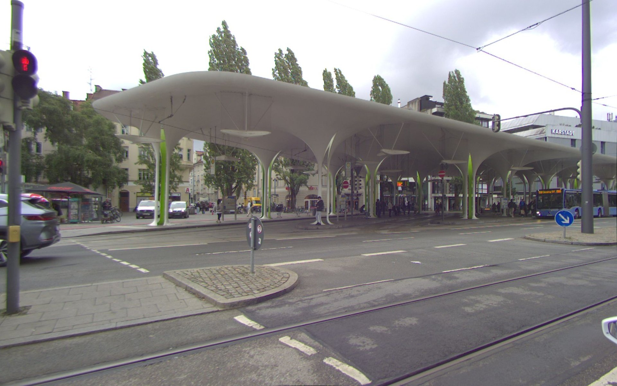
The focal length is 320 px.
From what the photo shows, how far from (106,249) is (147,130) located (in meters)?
12.7

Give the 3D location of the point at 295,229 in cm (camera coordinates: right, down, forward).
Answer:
(-82, 176, 1707)

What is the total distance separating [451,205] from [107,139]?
6991 centimetres

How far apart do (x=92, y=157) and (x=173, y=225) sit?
2762 centimetres

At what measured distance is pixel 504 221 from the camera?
77.8 ft

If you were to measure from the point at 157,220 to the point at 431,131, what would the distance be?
22793mm

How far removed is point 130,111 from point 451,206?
64511mm

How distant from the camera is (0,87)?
12.5ft

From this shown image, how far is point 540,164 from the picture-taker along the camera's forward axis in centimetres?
4063

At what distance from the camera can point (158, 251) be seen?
8.97 metres

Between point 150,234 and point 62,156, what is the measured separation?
112 ft

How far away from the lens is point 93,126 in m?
40.1

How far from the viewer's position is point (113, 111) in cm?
1846

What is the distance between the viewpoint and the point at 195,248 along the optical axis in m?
9.46

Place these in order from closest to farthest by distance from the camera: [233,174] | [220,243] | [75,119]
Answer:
[220,243] → [75,119] → [233,174]

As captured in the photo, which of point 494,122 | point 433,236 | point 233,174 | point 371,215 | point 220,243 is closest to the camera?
point 220,243

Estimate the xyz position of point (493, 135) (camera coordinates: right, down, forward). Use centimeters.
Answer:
(1367, -428, 2364)

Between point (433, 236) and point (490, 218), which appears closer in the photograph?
point (433, 236)

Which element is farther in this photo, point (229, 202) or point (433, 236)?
point (229, 202)

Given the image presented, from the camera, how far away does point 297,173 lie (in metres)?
59.5

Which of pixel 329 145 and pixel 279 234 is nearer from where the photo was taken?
pixel 279 234

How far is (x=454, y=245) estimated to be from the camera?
980 cm

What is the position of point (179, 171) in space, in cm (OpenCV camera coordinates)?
(-2331, -403, 5603)
